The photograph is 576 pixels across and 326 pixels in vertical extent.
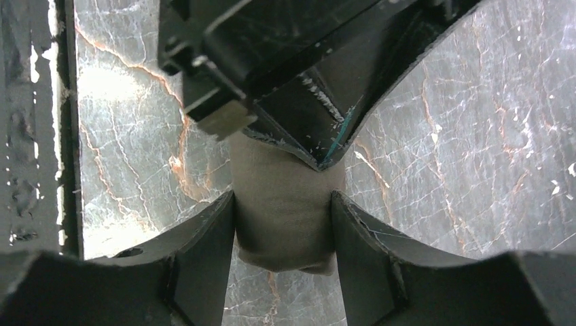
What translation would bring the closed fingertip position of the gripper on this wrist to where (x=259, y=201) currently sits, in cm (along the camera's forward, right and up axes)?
(-1.5, -1.1, 0.0)

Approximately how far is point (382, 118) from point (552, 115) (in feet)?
0.525

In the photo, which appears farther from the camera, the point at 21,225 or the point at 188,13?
the point at 21,225

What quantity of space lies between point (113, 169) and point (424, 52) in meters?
0.141

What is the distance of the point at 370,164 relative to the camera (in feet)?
0.604

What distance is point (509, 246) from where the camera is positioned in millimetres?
221

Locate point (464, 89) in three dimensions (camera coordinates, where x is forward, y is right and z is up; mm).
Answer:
(206, 126, 53)

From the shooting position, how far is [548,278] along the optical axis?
32 mm

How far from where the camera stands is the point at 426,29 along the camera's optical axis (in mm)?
80

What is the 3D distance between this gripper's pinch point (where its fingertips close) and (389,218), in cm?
8.1

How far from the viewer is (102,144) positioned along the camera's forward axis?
14.0cm

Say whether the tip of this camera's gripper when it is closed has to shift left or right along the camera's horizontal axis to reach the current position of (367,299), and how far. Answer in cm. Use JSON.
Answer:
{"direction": "right", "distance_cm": 2.4}

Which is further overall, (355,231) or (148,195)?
(148,195)

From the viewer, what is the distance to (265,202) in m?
0.134

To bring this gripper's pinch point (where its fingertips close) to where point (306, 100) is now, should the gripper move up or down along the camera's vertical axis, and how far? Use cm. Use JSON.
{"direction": "up", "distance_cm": 3.8}

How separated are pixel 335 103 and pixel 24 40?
141 mm

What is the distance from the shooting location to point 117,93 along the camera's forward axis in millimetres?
142

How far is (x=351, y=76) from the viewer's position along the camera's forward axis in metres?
0.096

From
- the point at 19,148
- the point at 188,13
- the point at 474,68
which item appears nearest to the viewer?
the point at 188,13

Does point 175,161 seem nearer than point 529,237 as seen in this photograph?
Yes

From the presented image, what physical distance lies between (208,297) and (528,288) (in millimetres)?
85

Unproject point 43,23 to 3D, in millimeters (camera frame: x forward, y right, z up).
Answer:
(132, -110, 64)

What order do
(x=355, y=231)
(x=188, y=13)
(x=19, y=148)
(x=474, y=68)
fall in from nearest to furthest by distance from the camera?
1. (x=188, y=13)
2. (x=355, y=231)
3. (x=19, y=148)
4. (x=474, y=68)

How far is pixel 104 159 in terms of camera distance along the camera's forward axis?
141mm

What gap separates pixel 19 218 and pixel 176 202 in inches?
2.62

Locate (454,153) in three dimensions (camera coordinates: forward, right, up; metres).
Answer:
(0.204, 0.117, 0.008)

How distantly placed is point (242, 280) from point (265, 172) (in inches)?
2.67
